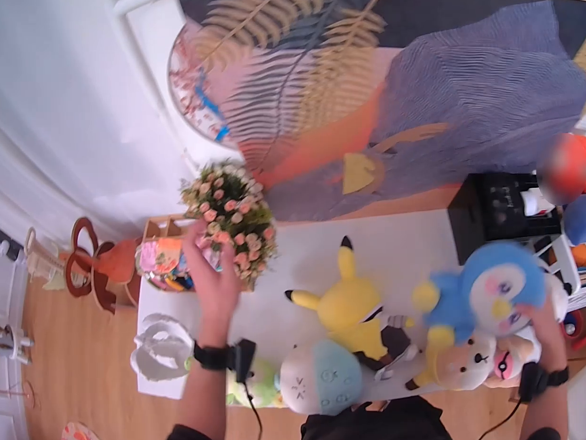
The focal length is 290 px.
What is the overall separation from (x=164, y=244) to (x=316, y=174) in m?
0.458

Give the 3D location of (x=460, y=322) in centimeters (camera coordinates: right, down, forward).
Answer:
(26.6, 16.9, 39.8)

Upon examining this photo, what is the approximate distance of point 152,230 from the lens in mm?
841

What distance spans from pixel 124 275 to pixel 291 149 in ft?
4.634

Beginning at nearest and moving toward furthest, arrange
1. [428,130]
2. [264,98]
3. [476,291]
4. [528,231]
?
[476,291]
[264,98]
[428,130]
[528,231]

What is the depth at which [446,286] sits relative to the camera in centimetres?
39.8

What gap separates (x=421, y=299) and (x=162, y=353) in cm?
69.9

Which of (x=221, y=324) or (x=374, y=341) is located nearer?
(x=221, y=324)

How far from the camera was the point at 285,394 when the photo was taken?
0.636 meters

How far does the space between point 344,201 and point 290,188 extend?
0.588ft

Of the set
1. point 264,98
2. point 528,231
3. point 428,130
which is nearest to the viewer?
point 264,98

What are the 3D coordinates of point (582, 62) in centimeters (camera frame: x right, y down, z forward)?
(50.8, -31.3, 27.4)

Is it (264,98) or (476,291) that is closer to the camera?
(476,291)

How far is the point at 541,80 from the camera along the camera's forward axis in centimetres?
34.9

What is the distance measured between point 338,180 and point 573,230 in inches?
31.53

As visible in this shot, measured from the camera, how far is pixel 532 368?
290 mm

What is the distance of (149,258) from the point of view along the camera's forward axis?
751mm

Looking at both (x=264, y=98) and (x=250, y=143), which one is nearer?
(x=264, y=98)

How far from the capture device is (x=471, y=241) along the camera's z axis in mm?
689

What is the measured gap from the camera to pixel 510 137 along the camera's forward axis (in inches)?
20.56

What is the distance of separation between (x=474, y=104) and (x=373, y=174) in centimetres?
30.2

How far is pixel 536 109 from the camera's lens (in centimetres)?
41.8

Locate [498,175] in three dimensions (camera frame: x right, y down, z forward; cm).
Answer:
(57.0, -13.3, 66.8)
